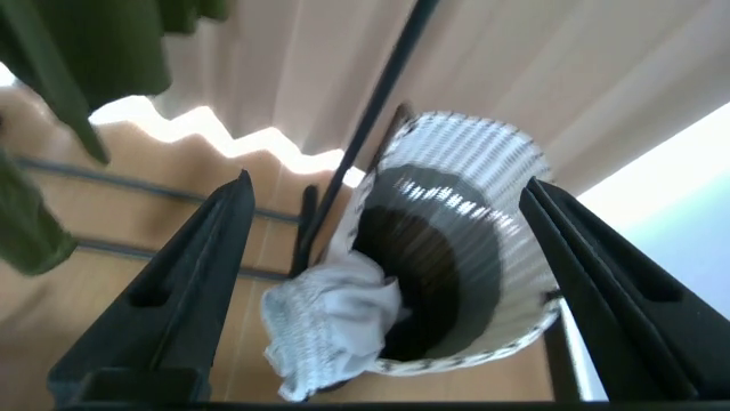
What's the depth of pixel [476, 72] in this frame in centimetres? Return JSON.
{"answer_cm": 77.8}
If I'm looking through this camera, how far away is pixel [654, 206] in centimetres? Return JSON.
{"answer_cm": 78.9}
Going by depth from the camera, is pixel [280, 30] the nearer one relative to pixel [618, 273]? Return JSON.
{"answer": false}
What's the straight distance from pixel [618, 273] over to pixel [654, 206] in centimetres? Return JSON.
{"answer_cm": 87.0}
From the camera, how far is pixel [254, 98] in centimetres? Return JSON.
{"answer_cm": 82.4}
